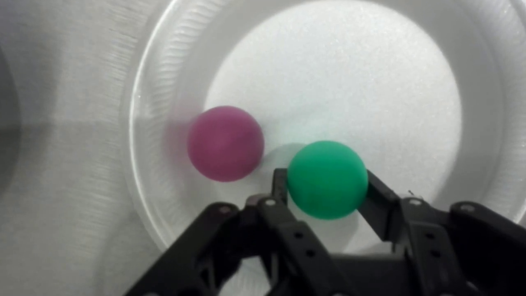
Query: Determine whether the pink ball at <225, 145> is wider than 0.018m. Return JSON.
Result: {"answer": true}
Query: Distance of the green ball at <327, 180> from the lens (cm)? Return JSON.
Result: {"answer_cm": 14.0}
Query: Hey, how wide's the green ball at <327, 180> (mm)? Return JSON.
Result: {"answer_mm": 39}
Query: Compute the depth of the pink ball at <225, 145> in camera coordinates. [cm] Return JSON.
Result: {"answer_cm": 14.3}
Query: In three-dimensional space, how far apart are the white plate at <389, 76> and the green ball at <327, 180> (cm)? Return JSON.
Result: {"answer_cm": 7.9}
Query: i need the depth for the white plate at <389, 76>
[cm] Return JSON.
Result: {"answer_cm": 17.5}
